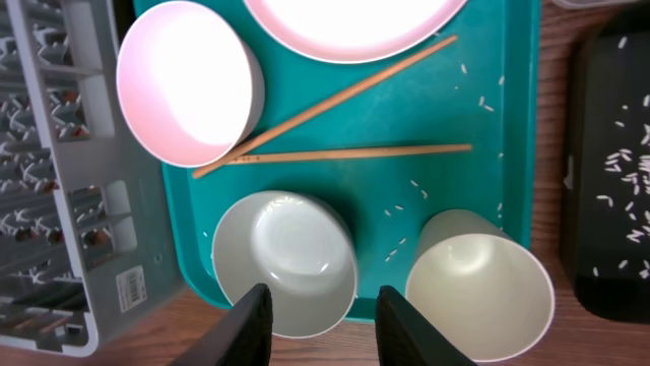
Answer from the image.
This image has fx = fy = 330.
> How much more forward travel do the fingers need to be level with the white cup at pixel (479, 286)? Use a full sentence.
The forward offset of the white cup at pixel (479, 286) from the gripper's fingertips along the approach axis is 109 mm.
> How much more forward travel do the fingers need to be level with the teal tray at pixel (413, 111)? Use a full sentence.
The forward offset of the teal tray from the gripper's fingertips along the approach axis is 175 mm.
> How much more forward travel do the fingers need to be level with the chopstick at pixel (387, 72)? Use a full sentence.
The forward offset of the chopstick at pixel (387, 72) from the gripper's fingertips along the approach axis is 183 mm.
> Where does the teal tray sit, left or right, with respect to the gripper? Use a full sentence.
To line up with the teal tray, the gripper must shift right.
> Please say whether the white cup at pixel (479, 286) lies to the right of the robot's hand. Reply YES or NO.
YES
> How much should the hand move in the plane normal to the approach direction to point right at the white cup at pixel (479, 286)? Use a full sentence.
Aligning the claw with the white cup at pixel (479, 286) in the gripper frame takes 111 mm right and 92 mm down.
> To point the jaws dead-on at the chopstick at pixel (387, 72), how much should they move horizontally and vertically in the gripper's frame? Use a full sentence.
In the gripper's frame, pointing the fingers straight at the chopstick at pixel (387, 72) calls for a shift of 47 mm right and 43 mm up.
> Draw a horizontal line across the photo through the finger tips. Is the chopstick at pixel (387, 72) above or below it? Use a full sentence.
In the photo, the chopstick at pixel (387, 72) is above the finger tips.
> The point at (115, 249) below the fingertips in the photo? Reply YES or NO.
NO.
